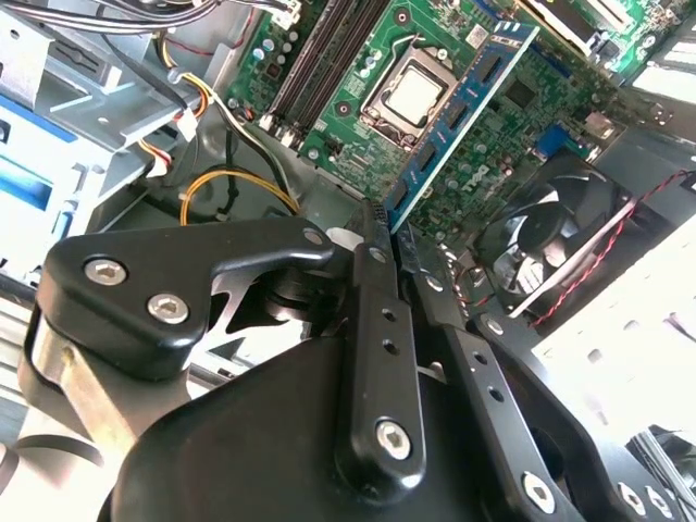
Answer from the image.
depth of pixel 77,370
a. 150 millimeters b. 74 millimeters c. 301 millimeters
b.
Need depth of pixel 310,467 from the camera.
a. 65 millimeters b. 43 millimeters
a.
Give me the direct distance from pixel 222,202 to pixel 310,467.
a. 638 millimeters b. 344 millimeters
b.
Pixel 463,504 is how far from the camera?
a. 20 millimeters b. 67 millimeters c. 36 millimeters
b.
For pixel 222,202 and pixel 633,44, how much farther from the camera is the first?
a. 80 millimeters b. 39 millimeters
a.
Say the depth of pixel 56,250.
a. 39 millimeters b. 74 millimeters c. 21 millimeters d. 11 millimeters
b.
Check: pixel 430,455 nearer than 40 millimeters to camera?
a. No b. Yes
a.
